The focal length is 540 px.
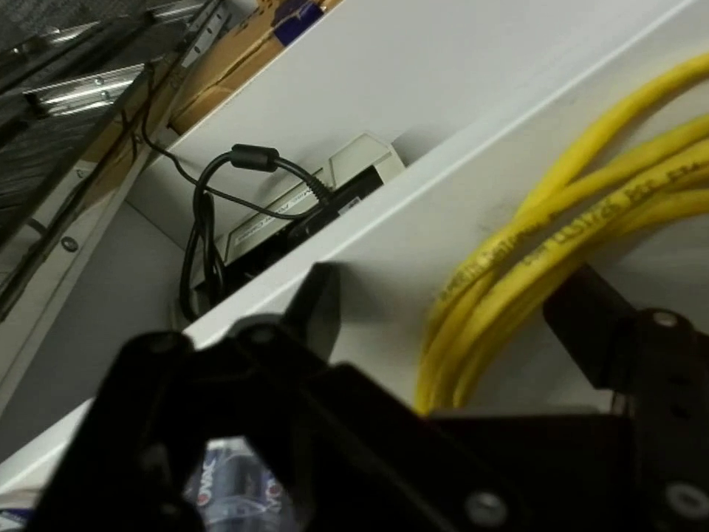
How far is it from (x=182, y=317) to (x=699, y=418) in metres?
0.39

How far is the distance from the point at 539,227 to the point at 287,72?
0.34 metres

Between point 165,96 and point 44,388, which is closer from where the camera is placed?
point 44,388

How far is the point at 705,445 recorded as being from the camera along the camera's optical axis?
3.02 inches

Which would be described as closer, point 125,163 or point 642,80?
point 642,80

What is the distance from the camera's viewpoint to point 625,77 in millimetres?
147

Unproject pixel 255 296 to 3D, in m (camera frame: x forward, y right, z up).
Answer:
(0.177, -0.032, -0.010)

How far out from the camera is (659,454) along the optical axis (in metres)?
0.07

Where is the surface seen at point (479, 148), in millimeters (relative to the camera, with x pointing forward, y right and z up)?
(155, 36, 34)

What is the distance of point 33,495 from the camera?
0.19 meters

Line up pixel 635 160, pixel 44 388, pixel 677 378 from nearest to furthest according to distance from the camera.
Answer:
pixel 677 378 → pixel 635 160 → pixel 44 388

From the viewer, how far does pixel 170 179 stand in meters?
0.46

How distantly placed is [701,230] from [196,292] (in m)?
0.35

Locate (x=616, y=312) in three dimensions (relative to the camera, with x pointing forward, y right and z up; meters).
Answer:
(0.139, 0.067, -0.012)

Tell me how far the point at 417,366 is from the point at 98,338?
0.25 meters

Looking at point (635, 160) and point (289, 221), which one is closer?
point (635, 160)

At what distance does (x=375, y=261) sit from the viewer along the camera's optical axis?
170 millimetres

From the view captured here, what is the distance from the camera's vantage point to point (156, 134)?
49.1 centimetres

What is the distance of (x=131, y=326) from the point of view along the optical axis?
1.281 feet

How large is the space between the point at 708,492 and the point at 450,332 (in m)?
0.10

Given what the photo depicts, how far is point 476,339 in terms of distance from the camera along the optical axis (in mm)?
160

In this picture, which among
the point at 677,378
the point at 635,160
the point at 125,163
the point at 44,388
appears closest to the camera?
the point at 677,378

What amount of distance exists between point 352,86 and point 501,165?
0.32 metres
